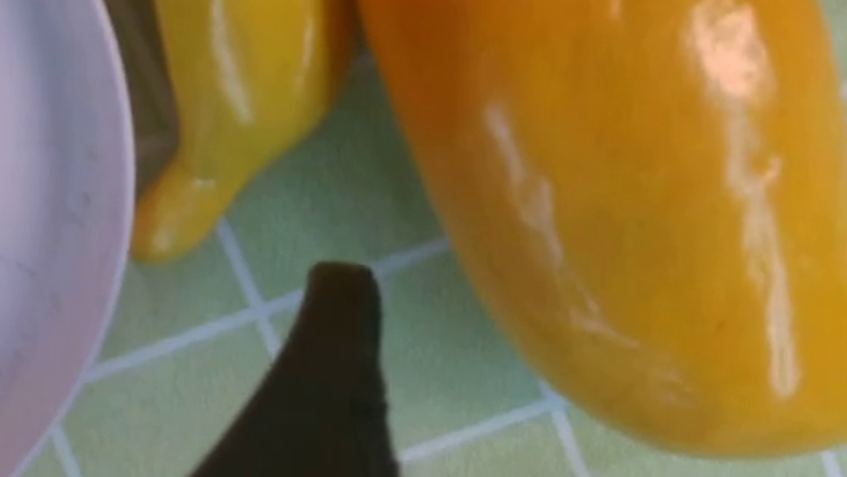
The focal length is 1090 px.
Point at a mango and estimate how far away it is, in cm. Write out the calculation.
Position in the image: (599, 37)
Opposite edges: (425, 182), (839, 89)
Span in pixels = sqrt((839 - 425)^2 + (182 - 89)^2) = 424 px
Physical span: about 6.1 cm
Depth = focal length * physical span / span in pixels = 1090 * 6.1 / 424 = 15.7 cm
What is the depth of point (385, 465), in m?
0.072
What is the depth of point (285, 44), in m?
0.176
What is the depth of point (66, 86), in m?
0.199
